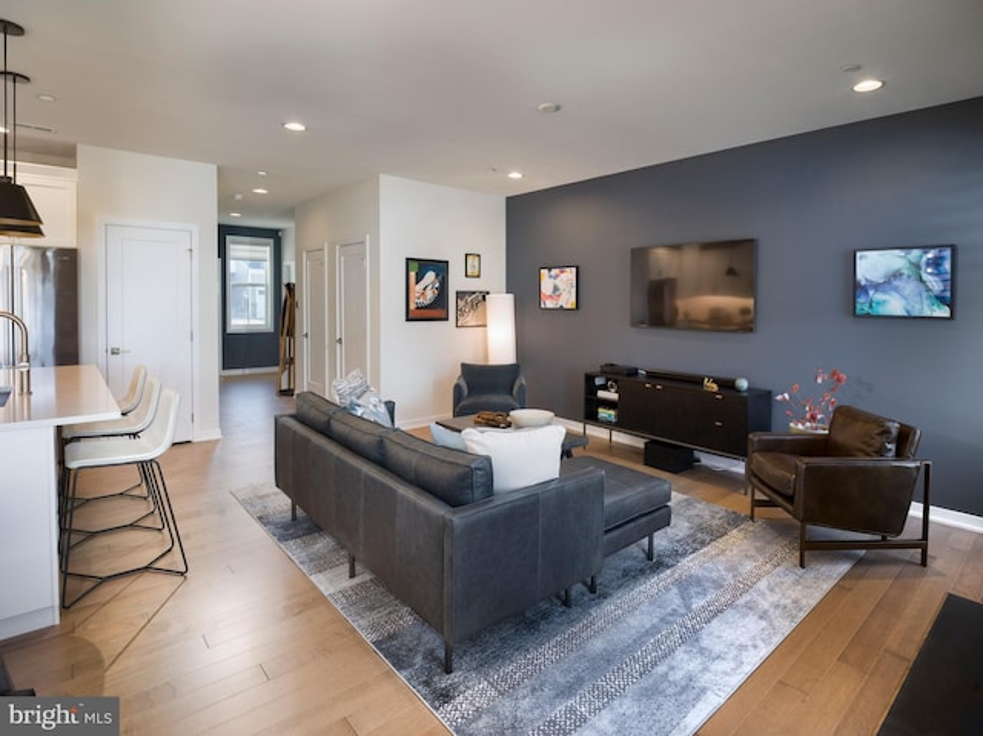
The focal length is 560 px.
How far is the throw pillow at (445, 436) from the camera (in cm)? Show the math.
Endpoints: (430, 430), (466, 444)
Real size ≈ 18.7 cm
Apparent size = √((466 − 430)² + (444 − 430)²) = 39 px
Depth = focal length × real size ÷ apparent size = 560 × 18.7 ÷ 39 = 268.5 cm
